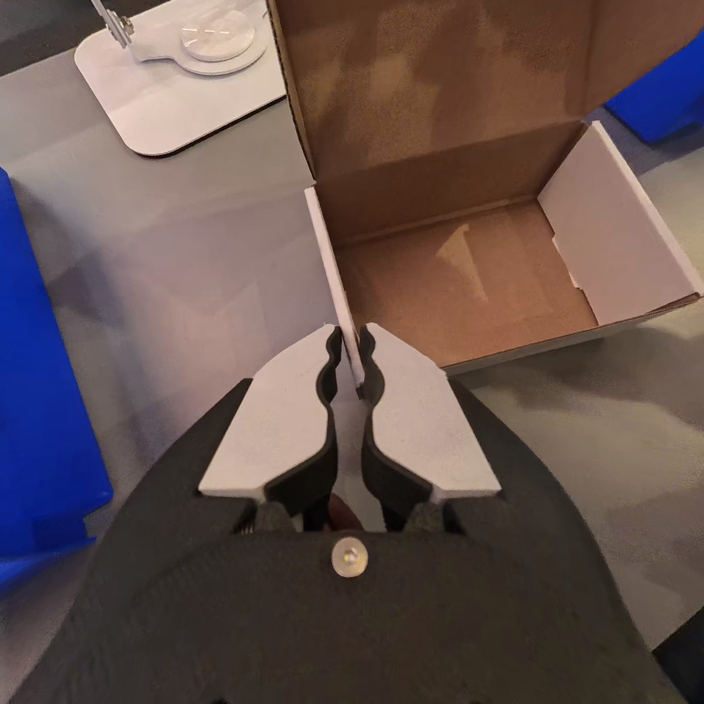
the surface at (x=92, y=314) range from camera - 0.19 m.
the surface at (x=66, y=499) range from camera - 0.13 m.
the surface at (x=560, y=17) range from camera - 0.13 m.
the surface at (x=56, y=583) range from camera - 0.15 m.
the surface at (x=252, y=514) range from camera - 0.06 m.
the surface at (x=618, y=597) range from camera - 0.05 m.
